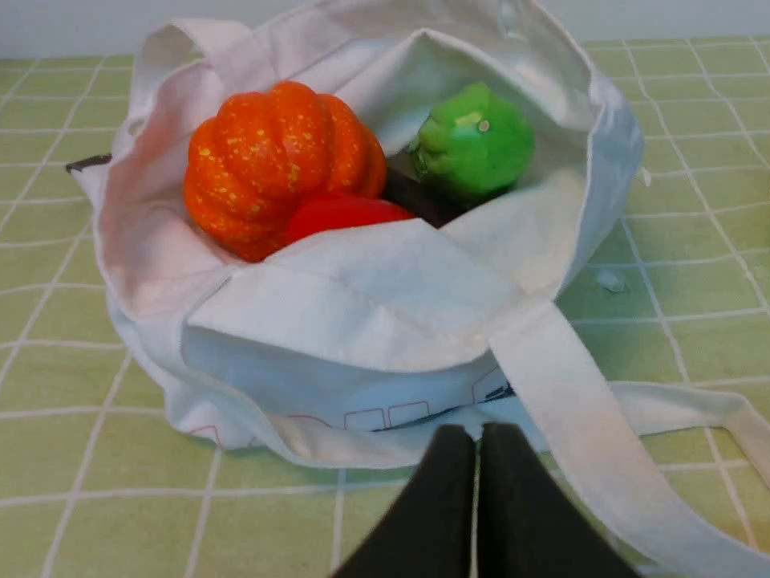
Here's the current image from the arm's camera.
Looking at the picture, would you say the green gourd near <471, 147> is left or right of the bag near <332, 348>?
right

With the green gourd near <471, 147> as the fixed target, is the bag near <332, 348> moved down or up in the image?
up

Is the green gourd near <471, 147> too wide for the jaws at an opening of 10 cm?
no

